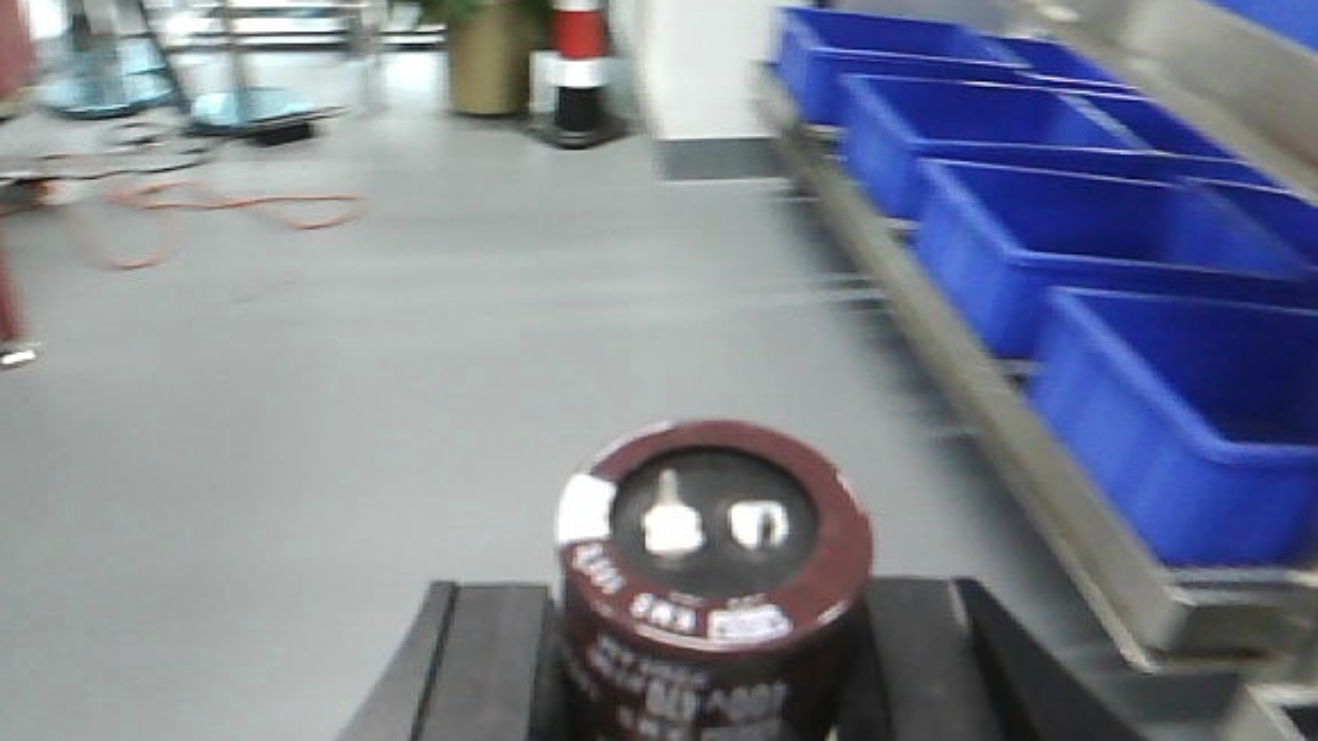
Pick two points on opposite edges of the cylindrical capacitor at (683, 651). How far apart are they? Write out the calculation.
True size ≈ 3.1 cm
Edges: (560, 651), (862, 651)
Apparent size = 862 - 560 = 302 px
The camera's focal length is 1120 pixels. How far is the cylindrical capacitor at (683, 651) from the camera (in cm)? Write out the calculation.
Distance from the camera = focal length * true size / apparent size = 1120 * 3.1 / 302 = 11.5 cm
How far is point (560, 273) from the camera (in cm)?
237.8
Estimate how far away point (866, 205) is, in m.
1.977
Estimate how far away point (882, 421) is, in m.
1.973
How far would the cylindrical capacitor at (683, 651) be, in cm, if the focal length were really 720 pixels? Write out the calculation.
Distance from the camera = focal length * true size / apparent size = 720 * 3.1 / 302 = 7.4 cm
